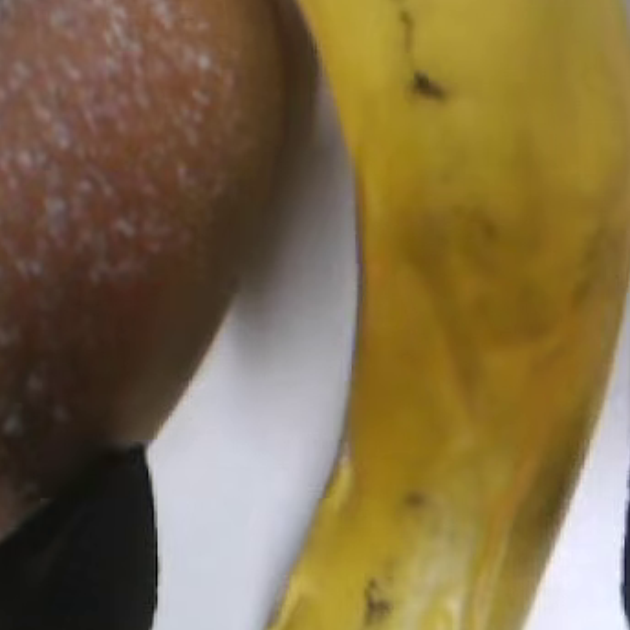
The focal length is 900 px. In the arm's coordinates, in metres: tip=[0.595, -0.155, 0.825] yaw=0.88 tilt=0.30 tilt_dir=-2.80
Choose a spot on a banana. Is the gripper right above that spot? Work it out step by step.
Banana: pixel (447, 334)
Where the gripper would land: (388, 506)
Gap right in the image ~ 0.008 m
Gap up in the image ~ 0.026 m
Image right, in the arm's axes = (cos(yaw), sin(yaw)) = (cos(0.88), sin(0.88)) = (0.637, 0.771)
Image up, in the arm's axes = (-sin(yaw), cos(yaw)) = (-0.771, 0.637)
Move = gap right * image right + gap up * image up = 0.008 * (0.637, 0.771) + 0.026 * (-0.771, 0.637) = (-0.015, 0.023) m
Goal = tip + move = (0.595, -0.155) + (-0.015, 0.023) = (0.580, -0.132) m
Distance to move = sqrt((-0.015)**2 + 0.023**2) = 0.027 m
Lined up (within 0.02 m)? 0.027 >= 0.02, so no
